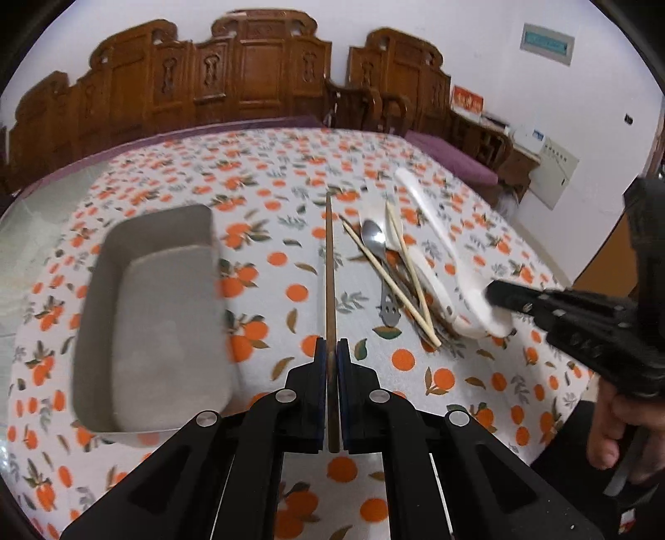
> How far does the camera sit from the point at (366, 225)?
About 28.6 centimeters.
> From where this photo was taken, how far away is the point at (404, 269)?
The point at (404, 269) sits about 28.3 centimeters away.
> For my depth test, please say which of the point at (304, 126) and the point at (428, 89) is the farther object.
The point at (428, 89) is the more distant one.
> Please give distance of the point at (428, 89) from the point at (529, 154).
Estimated: 77.4 centimeters.
